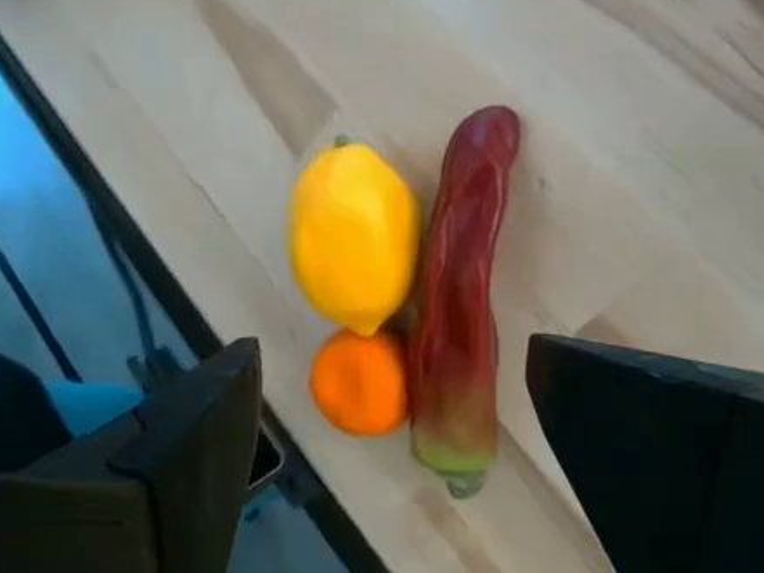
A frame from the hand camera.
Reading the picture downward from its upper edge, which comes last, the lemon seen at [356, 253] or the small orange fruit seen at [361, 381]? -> the small orange fruit
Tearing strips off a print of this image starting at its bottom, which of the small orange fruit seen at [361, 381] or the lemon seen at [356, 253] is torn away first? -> the small orange fruit
